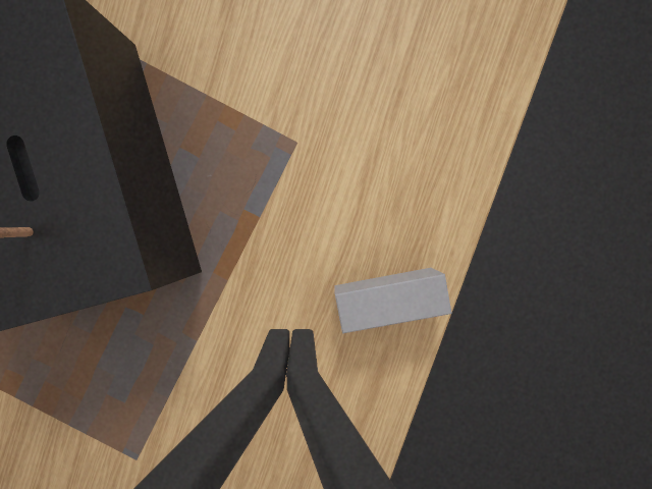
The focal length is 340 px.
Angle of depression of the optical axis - 86°
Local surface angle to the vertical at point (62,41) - 90°
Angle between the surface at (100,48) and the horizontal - 90°
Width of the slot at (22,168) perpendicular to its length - 9 millimeters
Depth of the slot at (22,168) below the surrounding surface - 5 millimeters
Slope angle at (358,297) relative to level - 0°
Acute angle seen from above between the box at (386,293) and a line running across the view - 11°
